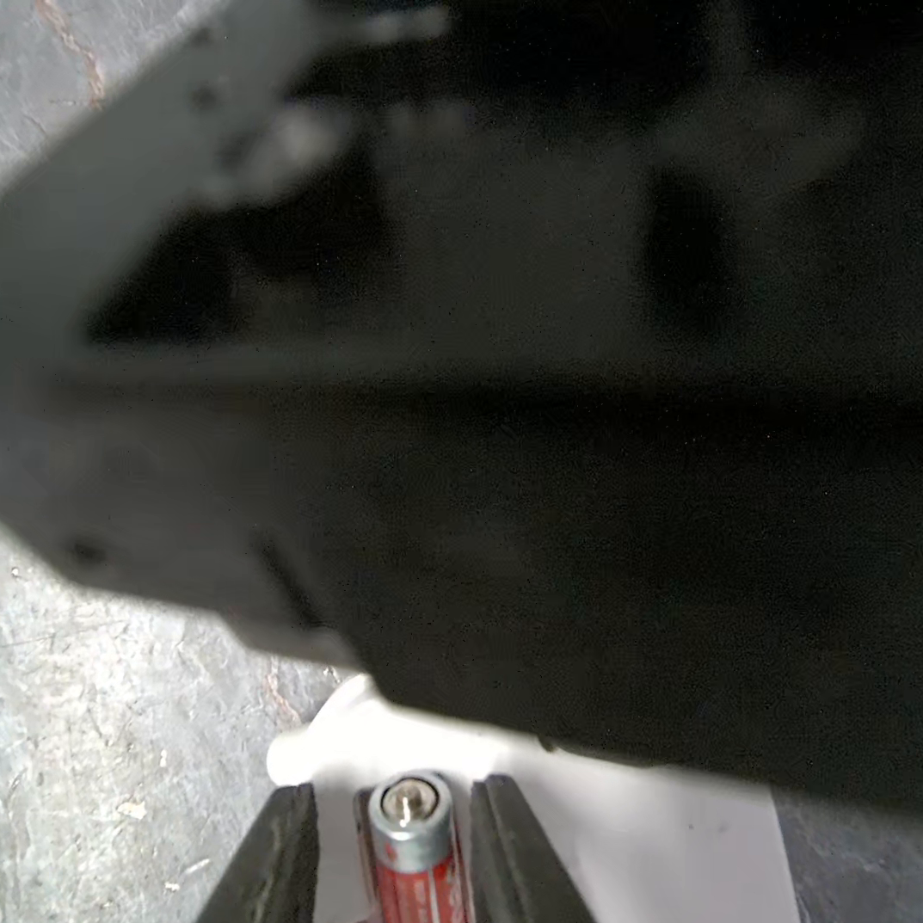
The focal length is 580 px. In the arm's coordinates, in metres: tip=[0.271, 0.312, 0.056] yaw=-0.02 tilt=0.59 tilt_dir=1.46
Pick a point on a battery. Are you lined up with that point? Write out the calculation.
Battery: pixel (415, 865)
Going straight down, the gripper lands at: (398, 829)
Gap right in the image ≈ 0.003 m
Gap up in the image ≈ -0.005 m
Image right, in the arm's axes = (cos(yaw), sin(yaw)) = (cos(-0.02), sin(-0.02)) = (1.000, -0.020)
Image up, in the arm's axes = (-sin(yaw), cos(yaw)) = (0.020, 1.000)
Move = gap right × image right + gap up × image up = 0.003 × (1.000, -0.020) + (-0.005) × (0.020, 1.000) = (0.003, -0.005) m
Target = tip + move = (0.271, 0.312) + (0.003, -0.005) = (0.274, 0.307) m
Distance to move = √(0.003² + (-0.005)²) = 0.006 m
Lined up (within 0.02 m)? 0.006 < 0.02, so yes
